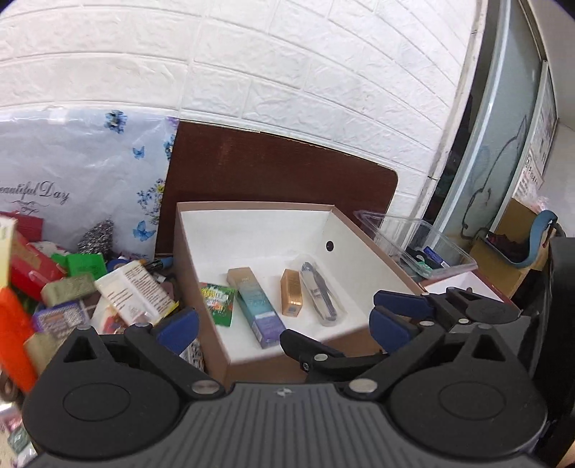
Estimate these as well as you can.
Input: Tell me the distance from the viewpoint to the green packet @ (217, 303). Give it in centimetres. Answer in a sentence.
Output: The camera is separated from the green packet @ (217, 303) by 35.8 centimetres.
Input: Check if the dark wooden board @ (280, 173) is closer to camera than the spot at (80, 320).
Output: nope
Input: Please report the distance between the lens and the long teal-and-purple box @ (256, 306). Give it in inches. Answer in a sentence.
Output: The distance between the lens and the long teal-and-purple box @ (256, 306) is 14.7 inches.
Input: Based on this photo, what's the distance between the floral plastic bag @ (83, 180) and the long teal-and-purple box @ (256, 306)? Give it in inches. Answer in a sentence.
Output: Taking depth into account, the floral plastic bag @ (83, 180) and the long teal-and-purple box @ (256, 306) are 12.4 inches apart.
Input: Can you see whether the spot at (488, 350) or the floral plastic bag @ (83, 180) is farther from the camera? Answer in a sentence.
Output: As for the spot at (488, 350) and the floral plastic bag @ (83, 180), the farther away is the floral plastic bag @ (83, 180).
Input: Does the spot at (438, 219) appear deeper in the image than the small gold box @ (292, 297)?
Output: yep
